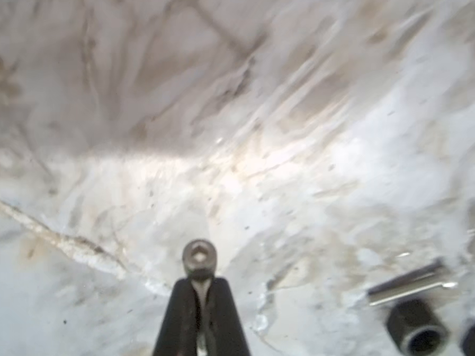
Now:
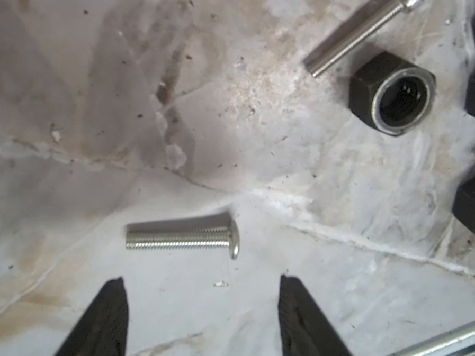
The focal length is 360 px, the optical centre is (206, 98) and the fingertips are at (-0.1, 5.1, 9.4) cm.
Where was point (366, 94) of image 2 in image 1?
[402, 330]
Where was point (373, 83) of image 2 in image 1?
[409, 326]
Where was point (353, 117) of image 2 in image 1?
[385, 332]
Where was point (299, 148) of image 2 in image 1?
[342, 340]
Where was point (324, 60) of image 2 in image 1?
[381, 296]
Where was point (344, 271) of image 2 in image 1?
out of view
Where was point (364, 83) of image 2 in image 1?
[403, 321]
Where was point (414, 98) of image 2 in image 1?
[431, 343]
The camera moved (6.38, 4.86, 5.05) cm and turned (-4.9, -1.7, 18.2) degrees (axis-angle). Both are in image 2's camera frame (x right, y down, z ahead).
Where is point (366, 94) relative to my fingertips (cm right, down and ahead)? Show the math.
Same point in image 1: (402, 330)
Lens distortion: small, but non-square pixels can throw off triangulation
Depth ≈ 10.4 cm
Right of the camera = (x - centre x) × depth / focal length = (366 - 206) × 10.4 / 360 = 4.6 cm
Down from the camera = (y - centre y) × depth / focal length = (94 - 98) × 10.4 / 360 = -0.1 cm
From the fingertips = (right, down, depth) - fingertips = (4.6, -0.1, 10.4) - (-0.1, 5.1, 9.4) = (4.7, -5.2, 1.0) cm
Between the fingers? no
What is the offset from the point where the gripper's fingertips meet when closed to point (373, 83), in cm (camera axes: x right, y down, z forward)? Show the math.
Same point in image 1: (409, 326)
Lens distortion: small, but non-square pixels can throw off triangulation
Depth ≈ 10.3 cm
Right of the camera = (x - centre x) × depth / focal length = (373 - 206) × 10.3 / 360 = 4.8 cm
Down from the camera = (y - centre y) × depth / focal length = (83 - 98) × 10.3 / 360 = -0.4 cm
From the fingertips = (right, down, depth) - fingertips = (4.8, -0.4, 10.3) - (-0.1, 5.1, 9.4) = (4.9, -5.5, 0.9) cm
Between the fingers? no
